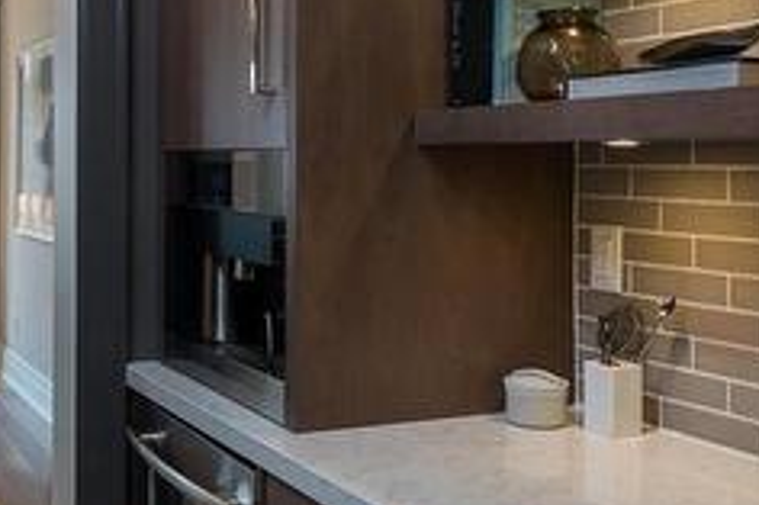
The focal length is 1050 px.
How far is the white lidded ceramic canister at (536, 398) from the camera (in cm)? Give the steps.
Edges: (503, 398), (569, 398)
Physical size ≈ 10.7 cm
Size in pixels = 569 − 503 = 66 px
Depth = focal length × physical size ÷ size in pixels = 1050 × 10.7 ÷ 66 = 170.2 cm
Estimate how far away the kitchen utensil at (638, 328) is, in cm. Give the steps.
Edges: (597, 314), (674, 314)
Physical size ≈ 12.7 cm
Size in pixels = 674 − 597 = 77 px
Depth = focal length × physical size ÷ size in pixels = 1050 × 12.7 ÷ 77 = 173.2 cm
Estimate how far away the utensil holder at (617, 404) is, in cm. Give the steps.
Edges: (613, 362), (612, 438)
Physical size ≈ 11.9 cm
Size in pixels = √((613 − 612)² + (438 − 362)²) = 76 px
Depth = focal length × physical size ÷ size in pixels = 1050 × 11.9 ÷ 76 = 164.4 cm
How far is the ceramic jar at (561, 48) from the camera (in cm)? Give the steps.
Edges: (516, 56), (619, 56)
Physical size ≈ 16.4 cm
Size in pixels = 619 − 516 = 103 px
Depth = focal length × physical size ÷ size in pixels = 1050 × 16.4 ÷ 103 = 167.2 cm
